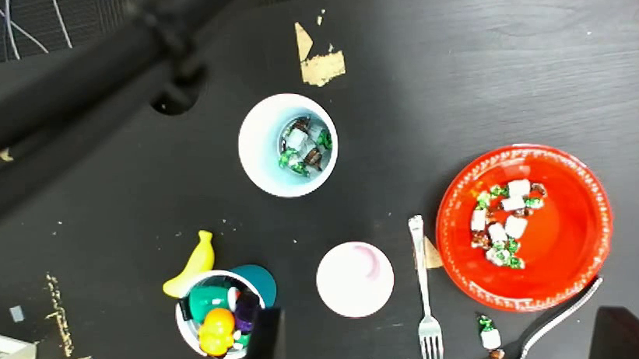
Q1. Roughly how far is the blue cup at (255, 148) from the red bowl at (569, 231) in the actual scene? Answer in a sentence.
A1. As the crow flies, the blue cup at (255, 148) to the red bowl at (569, 231) is 353 mm.

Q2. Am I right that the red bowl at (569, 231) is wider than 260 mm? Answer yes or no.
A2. No.

